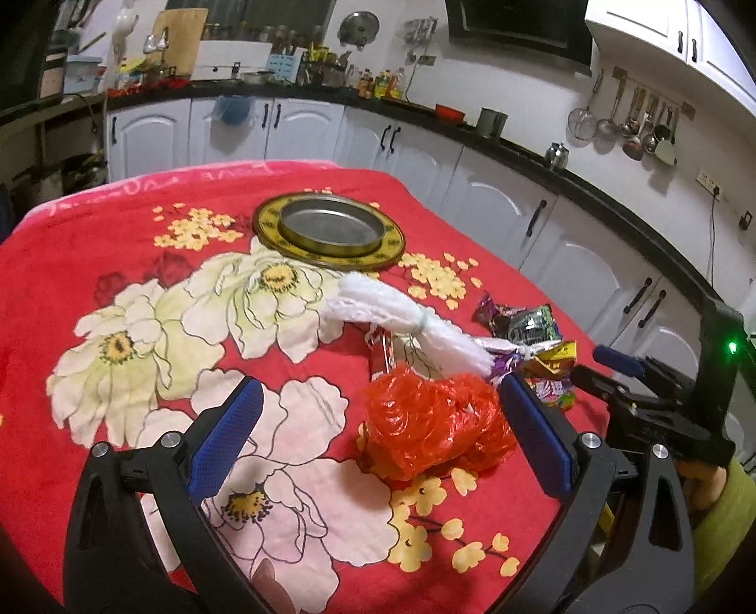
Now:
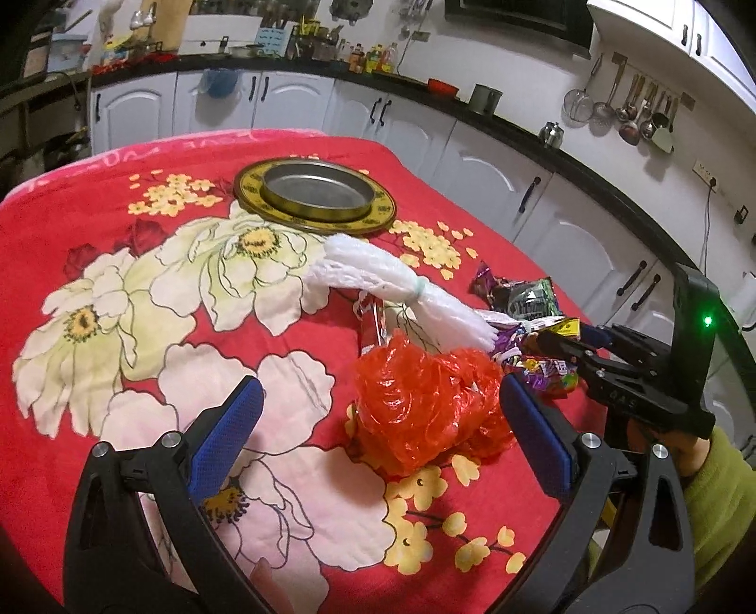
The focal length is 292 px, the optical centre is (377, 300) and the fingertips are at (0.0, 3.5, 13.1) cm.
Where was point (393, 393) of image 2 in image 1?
[394, 411]
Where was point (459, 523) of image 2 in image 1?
[457, 527]
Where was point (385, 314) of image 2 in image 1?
[393, 344]
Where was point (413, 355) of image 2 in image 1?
[412, 382]
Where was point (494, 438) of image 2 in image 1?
[488, 453]
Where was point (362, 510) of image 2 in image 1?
[369, 513]
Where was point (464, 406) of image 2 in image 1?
[459, 424]
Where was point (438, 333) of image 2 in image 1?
[440, 360]
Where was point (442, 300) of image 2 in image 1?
[444, 331]
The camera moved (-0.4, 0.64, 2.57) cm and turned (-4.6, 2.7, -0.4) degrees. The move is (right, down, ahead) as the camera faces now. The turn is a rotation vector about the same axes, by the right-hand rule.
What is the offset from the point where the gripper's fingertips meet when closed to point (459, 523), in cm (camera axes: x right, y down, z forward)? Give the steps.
Same point in image 1: (457, 527)
Lens distortion: too large to triangulate
Estimated depth ~ 12.4 cm
Right of the camera ~ 4.6 cm
Down from the camera ~ 12.6 cm
From the fingertips = (right, down, depth) - fingertips = (4.6, 12.6, 12.4) - (0.0, 3.5, 13.1) = (4.6, 9.1, -0.7) cm
Would closing now pinch that exact spot? no
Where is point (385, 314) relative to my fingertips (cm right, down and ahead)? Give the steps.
Same point in image 1: (393, 344)
Lens distortion: small
With the camera's turn undone = (393, 344) rotated by (4.6, -2.7, 0.4) degrees = (379, 320)
Shift in x = 379 - 385 = -6 px, too small to triangulate
Estimated depth ~ 21.0 cm
Right of the camera = (x - centre x) * depth / focal length = (385 - 377) * 21.0 / 292 = 0.6 cm
Down from the camera = (y - centre y) * depth / focal length = (314 - 300) * 21.0 / 292 = 1.0 cm
From the fingertips = (right, down, depth) - fingertips = (0.6, 1.0, 21.0) - (0.0, 3.5, 13.1) = (0.6, -2.5, 7.9) cm
Would closing now pinch that exact spot? no
